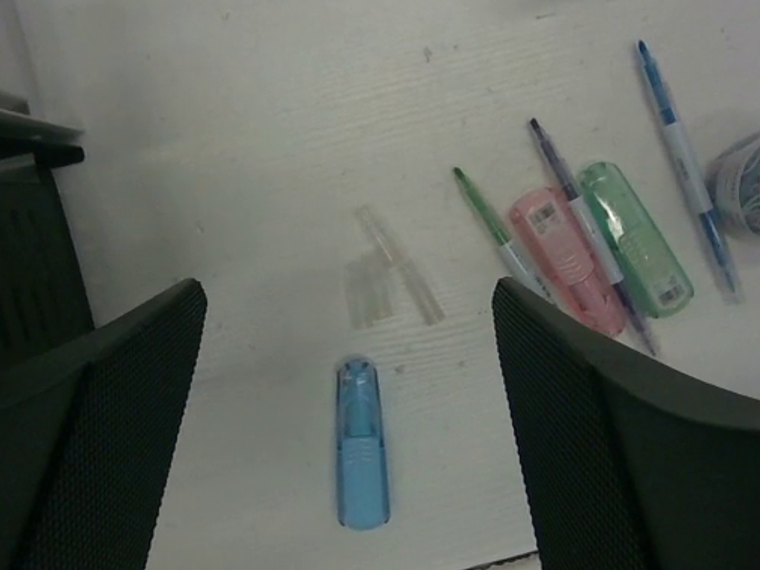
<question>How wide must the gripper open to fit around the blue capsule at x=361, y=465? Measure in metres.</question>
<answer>0.023 m</answer>
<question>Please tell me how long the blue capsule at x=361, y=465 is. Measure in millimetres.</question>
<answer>86 mm</answer>
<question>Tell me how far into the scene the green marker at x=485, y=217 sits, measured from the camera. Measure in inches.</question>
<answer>11.8 in</answer>
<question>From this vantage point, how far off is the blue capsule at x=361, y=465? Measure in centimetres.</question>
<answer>29.2 cm</answer>
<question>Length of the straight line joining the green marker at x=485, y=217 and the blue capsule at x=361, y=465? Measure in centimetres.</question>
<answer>13.9 cm</answer>
